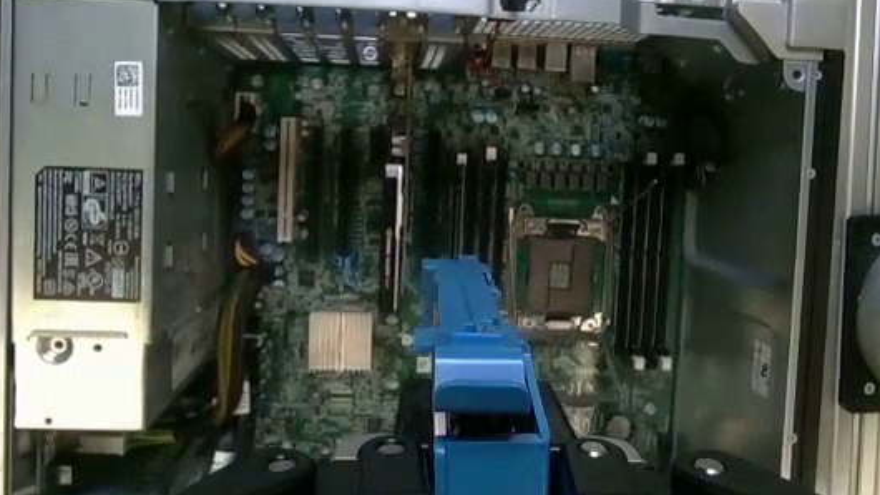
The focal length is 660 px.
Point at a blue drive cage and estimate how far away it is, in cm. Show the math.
Position in the image: (492, 432)
Edge pixels: (435, 424), (544, 410)
Size in the image = √((544 - 435)² + (424 - 410)²) = 110 px
Real size ≈ 2.0 cm
Distance = focal length · real size / size in the image = 660 · 2.0 / 110 = 12.0 cm
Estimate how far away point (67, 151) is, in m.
0.31
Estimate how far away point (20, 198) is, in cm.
30.8
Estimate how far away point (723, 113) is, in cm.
43.4
